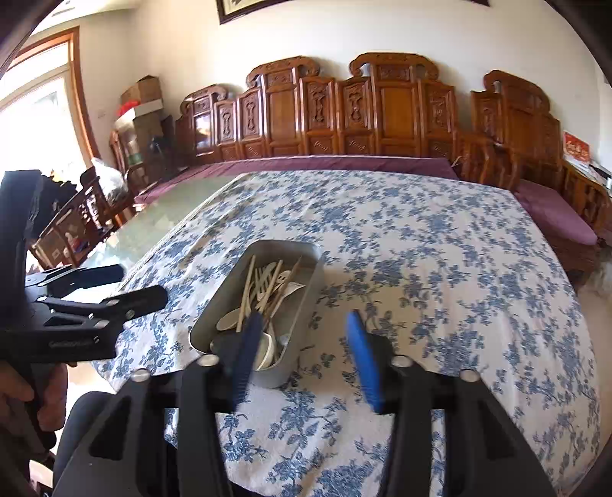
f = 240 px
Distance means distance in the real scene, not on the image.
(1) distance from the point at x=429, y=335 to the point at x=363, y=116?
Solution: 1.291 m
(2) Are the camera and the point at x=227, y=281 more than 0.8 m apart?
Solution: no
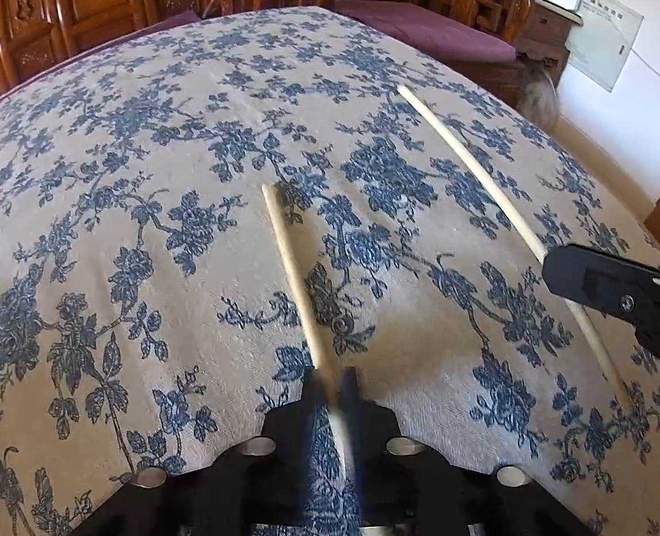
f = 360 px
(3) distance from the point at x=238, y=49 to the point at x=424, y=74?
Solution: 0.205 m
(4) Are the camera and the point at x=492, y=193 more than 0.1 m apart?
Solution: yes
